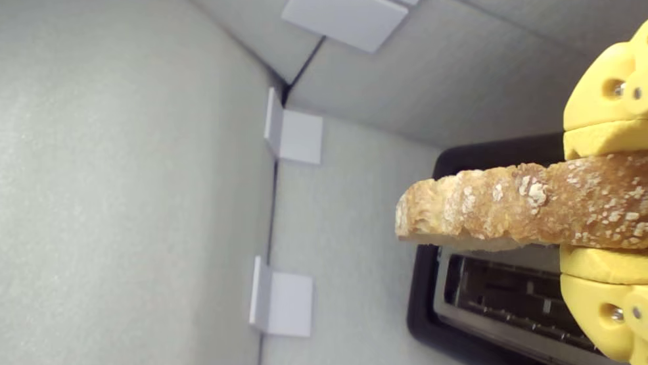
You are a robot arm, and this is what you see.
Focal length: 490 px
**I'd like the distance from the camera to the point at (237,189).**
Its depth is about 55.2 cm.

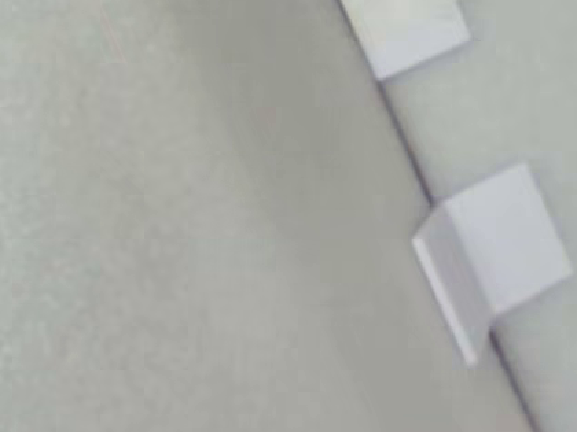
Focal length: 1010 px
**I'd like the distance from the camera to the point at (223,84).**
Its depth is about 45.8 cm.

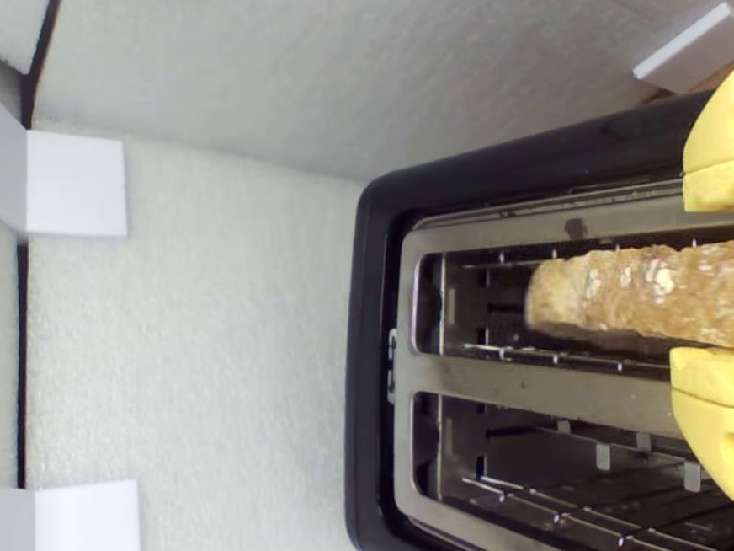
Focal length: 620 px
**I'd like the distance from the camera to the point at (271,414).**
Its depth is about 45.6 cm.

